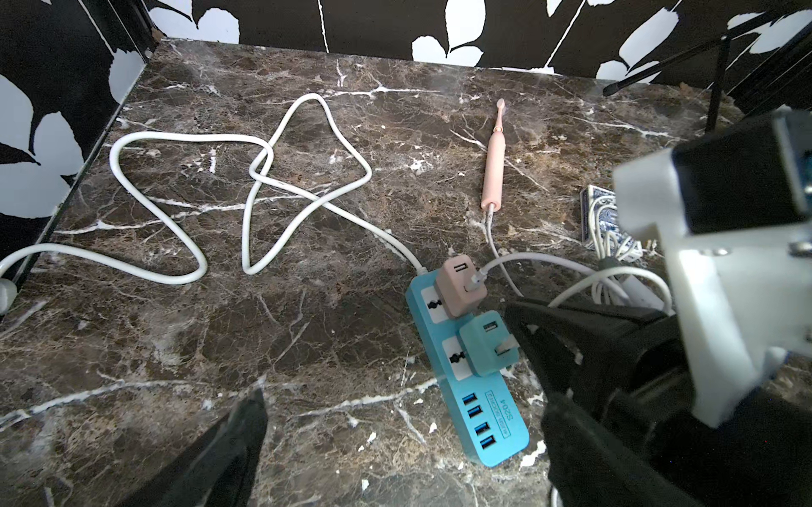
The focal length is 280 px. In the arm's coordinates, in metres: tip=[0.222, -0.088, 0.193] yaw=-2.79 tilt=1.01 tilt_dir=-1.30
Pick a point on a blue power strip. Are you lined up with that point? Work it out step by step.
Blue power strip: at (478, 421)
Where the gripper would land if lowered vertically: (370, 418)
Error right in the picture ≈ 0.088 m
Error up in the picture ≈ -0.002 m
Picture right, in the arm's axes = (cos(yaw), sin(yaw)) = (cos(-2.79), sin(-2.79)) = (-0.939, -0.344)
Picture up, in the arm's axes = (-sin(yaw), cos(yaw)) = (0.344, -0.939)
Move = error right · picture right + error up · picture up = 0.088 · (-0.939, -0.344) + (-0.002) · (0.344, -0.939) = (-0.083, -0.028) m
New position = tip + move = (0.222, -0.088) + (-0.083, -0.028) = (0.139, -0.116) m
Distance to move = √((-0.083)² + (-0.028)²) = 0.088 m
Lined up (within 0.02 m)? 0.088 ≥ 0.02, so no
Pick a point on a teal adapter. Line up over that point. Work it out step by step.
Teal adapter: at (483, 346)
Where the gripper would land if lowered vertically: (370, 418)
Error right in the picture ≈ 0.081 m
Error up in the picture ≈ 0.045 m
Picture right, in the arm's axes = (cos(yaw), sin(yaw)) = (cos(-2.79), sin(-2.79)) = (-0.939, -0.344)
Picture up, in the arm's axes = (-sin(yaw), cos(yaw)) = (0.344, -0.939)
Move = error right · picture right + error up · picture up = 0.081 · (-0.939, -0.344) + 0.045 · (0.344, -0.939) = (-0.061, -0.070) m
New position = tip + move = (0.222, -0.088) + (-0.061, -0.070) = (0.161, -0.158) m
Distance to move = √((-0.061)² + (-0.070)²) = 0.093 m
Already lined up (within 0.02 m)? 0.093 ≥ 0.02, so no
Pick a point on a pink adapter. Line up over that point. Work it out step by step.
Pink adapter: at (457, 285)
Where the gripper would land if lowered vertically: (370, 418)
Error right in the picture ≈ 0.065 m
Error up in the picture ≈ 0.090 m
Picture right, in the arm's axes = (cos(yaw), sin(yaw)) = (cos(-2.79), sin(-2.79)) = (-0.939, -0.344)
Picture up, in the arm's axes = (-sin(yaw), cos(yaw)) = (0.344, -0.939)
Move = error right · picture right + error up · picture up = 0.065 · (-0.939, -0.344) + 0.090 · (0.344, -0.939) = (-0.030, -0.107) m
New position = tip + move = (0.222, -0.088) + (-0.030, -0.107) = (0.192, -0.195) m
Distance to move = √((-0.030)² + (-0.107)²) = 0.111 m
Already lined up (within 0.02 m)? 0.111 ≥ 0.02, so no
